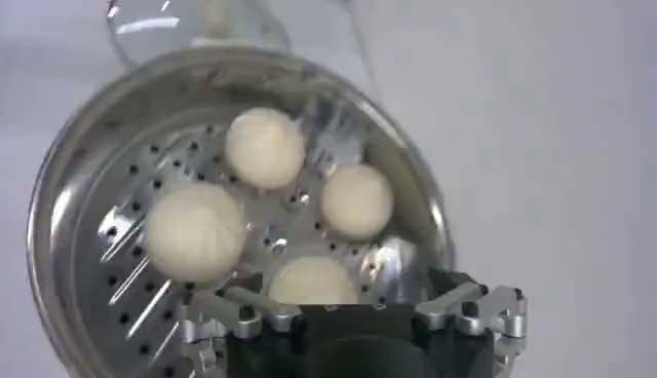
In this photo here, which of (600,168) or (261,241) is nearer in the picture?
(261,241)

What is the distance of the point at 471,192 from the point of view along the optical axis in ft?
1.697

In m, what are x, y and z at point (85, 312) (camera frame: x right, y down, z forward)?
(-0.163, 0.077, 0.222)

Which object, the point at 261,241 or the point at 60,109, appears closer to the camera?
the point at 261,241

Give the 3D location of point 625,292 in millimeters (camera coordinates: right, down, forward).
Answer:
(306, 101, 351)

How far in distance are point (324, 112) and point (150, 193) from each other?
0.181 metres

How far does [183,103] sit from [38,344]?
26.9 cm

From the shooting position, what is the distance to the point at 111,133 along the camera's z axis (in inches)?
9.85

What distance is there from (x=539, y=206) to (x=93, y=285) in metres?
0.476

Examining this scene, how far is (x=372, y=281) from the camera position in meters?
0.339

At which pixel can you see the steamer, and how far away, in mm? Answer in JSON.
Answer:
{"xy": [77, 185], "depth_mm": 237}

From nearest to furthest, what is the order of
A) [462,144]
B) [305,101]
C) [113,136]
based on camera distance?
[113,136], [305,101], [462,144]

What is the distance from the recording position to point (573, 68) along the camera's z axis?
40.1 centimetres

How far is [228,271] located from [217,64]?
0.558ft

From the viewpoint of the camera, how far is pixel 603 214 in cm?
37.2

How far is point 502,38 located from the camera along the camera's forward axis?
47.6cm

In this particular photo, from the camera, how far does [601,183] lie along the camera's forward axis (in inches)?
14.76

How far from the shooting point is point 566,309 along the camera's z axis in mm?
400

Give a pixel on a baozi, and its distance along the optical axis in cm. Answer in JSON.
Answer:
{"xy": [196, 232], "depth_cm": 24.0}
